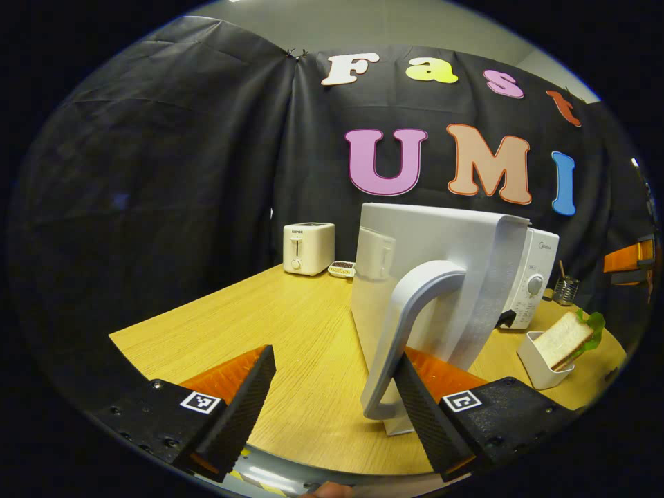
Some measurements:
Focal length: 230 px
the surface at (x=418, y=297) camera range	11 cm.
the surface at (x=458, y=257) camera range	11 cm.
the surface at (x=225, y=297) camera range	44 cm.
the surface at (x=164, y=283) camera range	48 cm.
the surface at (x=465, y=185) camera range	60 cm.
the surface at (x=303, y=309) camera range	42 cm.
